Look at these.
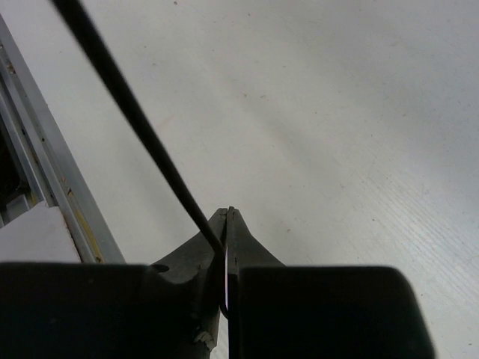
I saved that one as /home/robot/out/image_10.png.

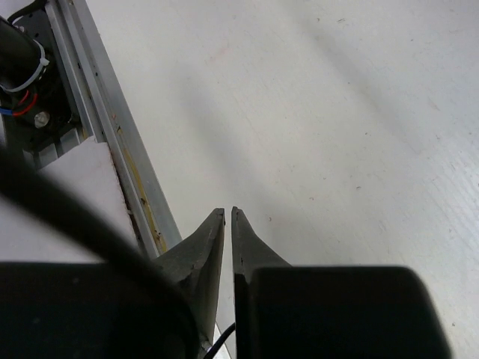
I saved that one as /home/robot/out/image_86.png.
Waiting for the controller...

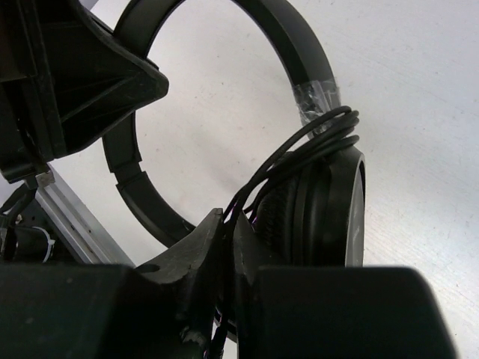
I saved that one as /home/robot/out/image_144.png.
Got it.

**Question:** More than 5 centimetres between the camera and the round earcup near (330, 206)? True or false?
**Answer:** True

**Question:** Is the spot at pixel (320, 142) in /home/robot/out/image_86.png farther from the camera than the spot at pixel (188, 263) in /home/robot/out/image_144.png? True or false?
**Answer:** True

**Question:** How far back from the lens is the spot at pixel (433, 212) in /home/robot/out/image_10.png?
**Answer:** 24.2 centimetres

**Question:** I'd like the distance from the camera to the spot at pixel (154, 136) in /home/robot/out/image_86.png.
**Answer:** 27.0 centimetres

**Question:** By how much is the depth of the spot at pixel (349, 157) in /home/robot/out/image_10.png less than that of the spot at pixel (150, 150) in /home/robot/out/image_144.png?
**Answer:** 15.1 centimetres

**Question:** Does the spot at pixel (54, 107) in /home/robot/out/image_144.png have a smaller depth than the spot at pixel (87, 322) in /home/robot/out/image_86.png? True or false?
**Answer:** False

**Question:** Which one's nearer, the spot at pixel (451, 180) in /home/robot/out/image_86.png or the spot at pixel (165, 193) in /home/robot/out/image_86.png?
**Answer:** The spot at pixel (451, 180) in /home/robot/out/image_86.png

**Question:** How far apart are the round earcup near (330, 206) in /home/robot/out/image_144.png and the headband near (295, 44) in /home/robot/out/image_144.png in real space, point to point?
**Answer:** 6.2 centimetres

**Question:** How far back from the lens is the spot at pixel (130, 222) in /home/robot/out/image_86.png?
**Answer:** 25.1 centimetres

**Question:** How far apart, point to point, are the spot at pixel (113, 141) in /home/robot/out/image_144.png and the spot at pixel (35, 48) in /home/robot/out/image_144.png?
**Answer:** 8.9 centimetres

